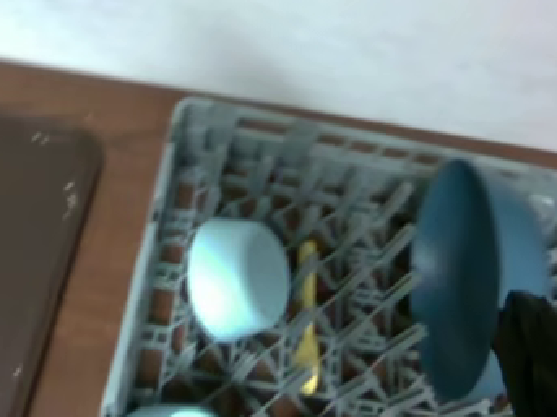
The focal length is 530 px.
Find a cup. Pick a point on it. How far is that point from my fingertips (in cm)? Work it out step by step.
Where the fingertips would meet: at (224, 340), depth ≈ 9.5 cm
Cup: at (239, 281), depth ≈ 46.0 cm
Ahead = object depth - fingertip depth = 46.0 - 9.5 = 36.5 cm
Right of the fingertips ≈ 1.2 cm
Down from the fingertips ≈ 8.3 cm
Total distance = √(ahead² + right² + down²) = √(36.5² + 1.2² + 8.3²) = 37.5 cm
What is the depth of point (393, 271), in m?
0.61
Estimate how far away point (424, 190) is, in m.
0.66
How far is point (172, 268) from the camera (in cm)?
56.8
